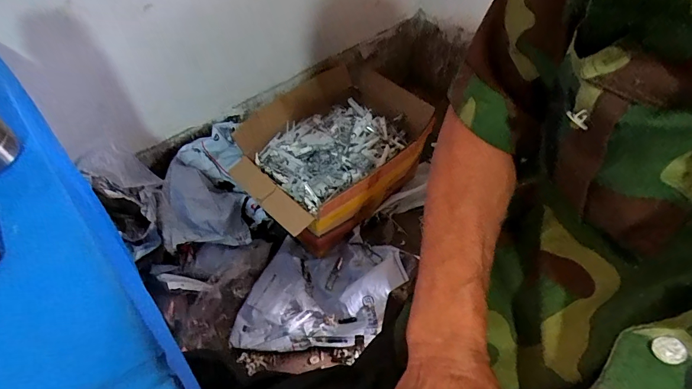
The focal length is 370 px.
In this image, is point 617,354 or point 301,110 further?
point 301,110

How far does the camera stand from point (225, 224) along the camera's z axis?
92.4cm

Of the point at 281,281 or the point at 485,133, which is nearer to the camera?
the point at 485,133

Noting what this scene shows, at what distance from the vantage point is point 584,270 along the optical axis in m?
0.274

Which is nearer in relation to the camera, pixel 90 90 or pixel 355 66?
pixel 90 90

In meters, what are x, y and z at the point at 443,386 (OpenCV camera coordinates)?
(0.068, 0.135, 0.260)

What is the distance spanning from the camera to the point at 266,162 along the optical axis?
39.04 inches

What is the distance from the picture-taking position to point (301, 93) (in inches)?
42.30

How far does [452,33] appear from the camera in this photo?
1.250 m

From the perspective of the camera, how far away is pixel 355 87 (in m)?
1.109

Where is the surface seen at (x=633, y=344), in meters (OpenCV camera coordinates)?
(0.166, 0.087, 0.215)

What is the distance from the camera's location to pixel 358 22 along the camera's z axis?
1.119 m

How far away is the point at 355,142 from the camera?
3.323 ft

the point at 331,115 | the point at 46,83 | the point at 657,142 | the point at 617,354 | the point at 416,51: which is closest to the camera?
the point at 657,142

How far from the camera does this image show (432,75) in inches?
60.11

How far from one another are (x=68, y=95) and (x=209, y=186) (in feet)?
1.126

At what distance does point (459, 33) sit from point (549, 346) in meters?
1.196

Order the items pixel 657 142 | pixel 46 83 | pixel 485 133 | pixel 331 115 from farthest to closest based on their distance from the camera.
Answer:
pixel 331 115 → pixel 46 83 → pixel 485 133 → pixel 657 142

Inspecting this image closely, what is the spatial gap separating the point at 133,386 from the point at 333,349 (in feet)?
2.210

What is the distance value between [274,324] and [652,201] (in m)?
0.828

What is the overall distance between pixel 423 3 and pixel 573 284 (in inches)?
45.34

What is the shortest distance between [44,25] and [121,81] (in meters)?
0.167

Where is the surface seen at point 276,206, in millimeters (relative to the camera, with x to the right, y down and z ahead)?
(-163, 28, 871)
